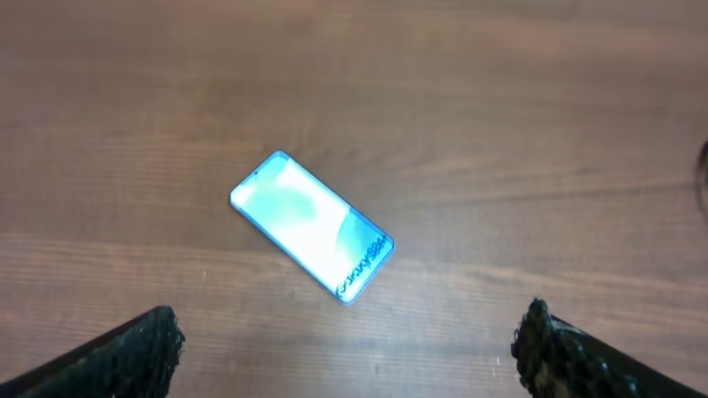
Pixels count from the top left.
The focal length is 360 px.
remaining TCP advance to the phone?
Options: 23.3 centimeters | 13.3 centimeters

23.3 centimeters

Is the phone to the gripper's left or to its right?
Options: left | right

left

